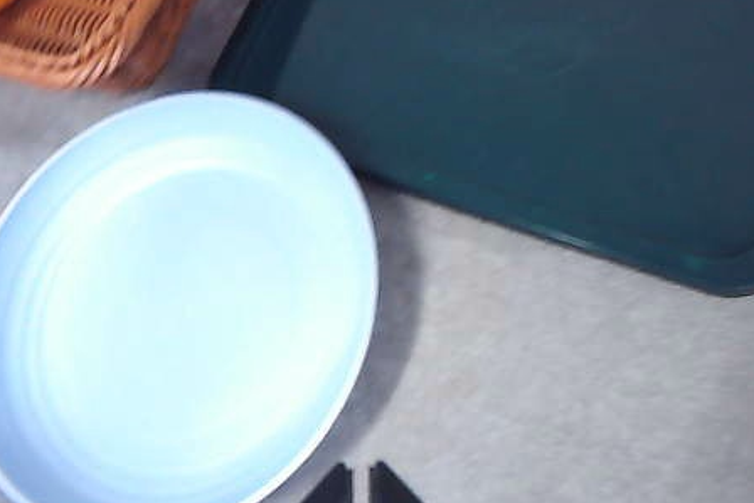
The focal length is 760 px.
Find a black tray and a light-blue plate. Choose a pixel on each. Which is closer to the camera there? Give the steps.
Black tray: pixel (625, 81), depth ≈ 30.8 cm
Light-blue plate: pixel (169, 308), depth ≈ 34.7 cm
Depths: 30.8 < 34.7
Answer: black tray
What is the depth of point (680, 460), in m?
0.26
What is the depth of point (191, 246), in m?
0.35
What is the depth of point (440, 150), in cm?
32.6
